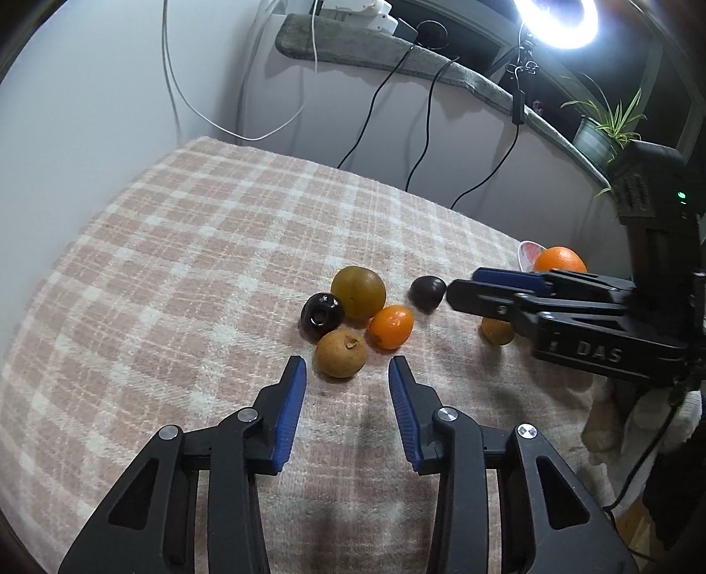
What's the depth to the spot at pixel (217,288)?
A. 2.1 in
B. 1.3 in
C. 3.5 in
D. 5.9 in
D.
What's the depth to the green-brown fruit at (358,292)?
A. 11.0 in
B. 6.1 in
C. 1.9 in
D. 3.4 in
B.
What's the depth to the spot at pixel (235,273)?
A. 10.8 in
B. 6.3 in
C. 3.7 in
B.
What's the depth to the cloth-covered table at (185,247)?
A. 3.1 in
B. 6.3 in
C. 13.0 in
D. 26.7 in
B.
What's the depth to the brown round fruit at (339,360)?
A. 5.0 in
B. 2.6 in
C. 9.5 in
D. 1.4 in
A.
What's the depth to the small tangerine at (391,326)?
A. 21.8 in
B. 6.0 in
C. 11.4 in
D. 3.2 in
B.
